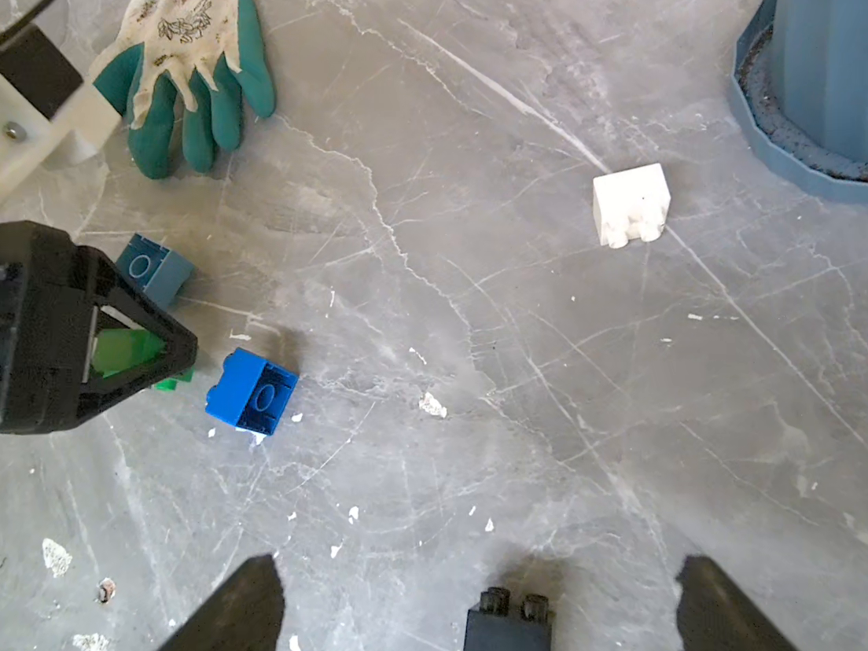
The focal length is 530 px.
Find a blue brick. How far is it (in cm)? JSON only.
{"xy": [248, 396], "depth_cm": 25.0}
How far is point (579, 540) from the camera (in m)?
0.231
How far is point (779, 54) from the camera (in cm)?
25.5
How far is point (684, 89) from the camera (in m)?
0.308
